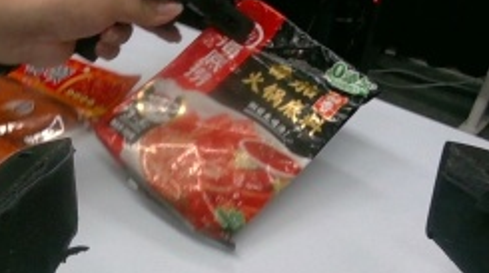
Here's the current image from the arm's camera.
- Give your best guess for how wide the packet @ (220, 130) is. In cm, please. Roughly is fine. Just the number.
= 19
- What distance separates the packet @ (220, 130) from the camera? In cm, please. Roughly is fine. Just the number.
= 35
